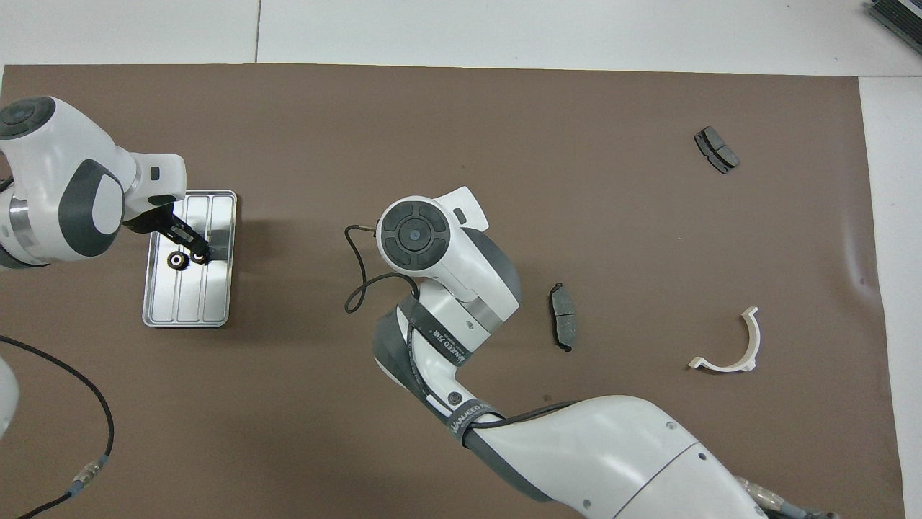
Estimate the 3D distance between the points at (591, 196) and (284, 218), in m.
0.556
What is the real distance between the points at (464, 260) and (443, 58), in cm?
57.8
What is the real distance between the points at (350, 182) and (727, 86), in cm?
72.9
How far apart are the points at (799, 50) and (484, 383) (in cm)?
86.4
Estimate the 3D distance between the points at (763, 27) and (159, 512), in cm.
139.3
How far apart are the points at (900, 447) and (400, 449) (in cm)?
85.6
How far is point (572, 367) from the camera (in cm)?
85.6
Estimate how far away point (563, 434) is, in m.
0.420
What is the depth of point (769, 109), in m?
0.927
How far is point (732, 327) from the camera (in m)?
0.862
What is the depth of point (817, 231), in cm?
88.9
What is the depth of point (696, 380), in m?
0.855
